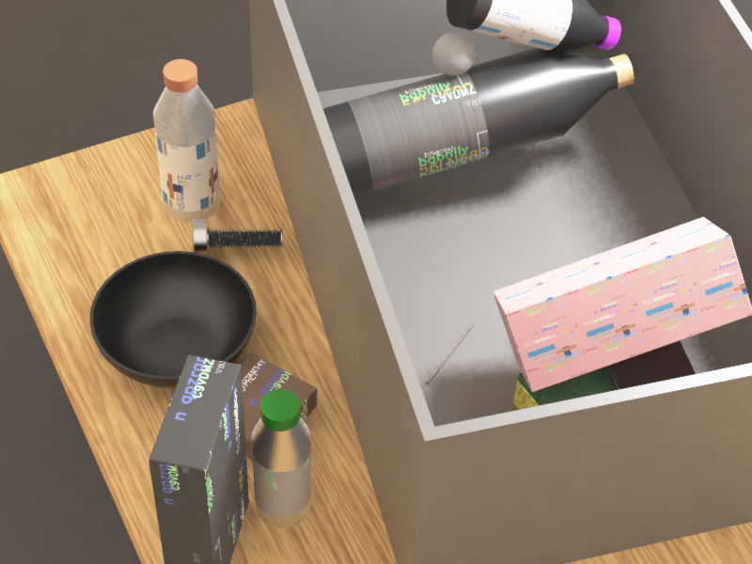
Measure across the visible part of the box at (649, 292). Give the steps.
Physical size ≈ 19.5 cm
Endpoints: (510, 342), (737, 262)
Apparent size = √((737 − 510)² + (342 − 262)²) = 241 px
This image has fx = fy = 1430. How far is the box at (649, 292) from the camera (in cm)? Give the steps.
Distance = focal length × physical size / apparent size = 1430 × 19.5 / 241 = 115.7 cm
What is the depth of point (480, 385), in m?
1.27
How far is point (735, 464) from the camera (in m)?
1.10
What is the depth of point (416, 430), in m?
0.98
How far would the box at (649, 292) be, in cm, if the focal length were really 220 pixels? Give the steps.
Distance = focal length × physical size / apparent size = 220 × 19.5 / 241 = 17.8 cm
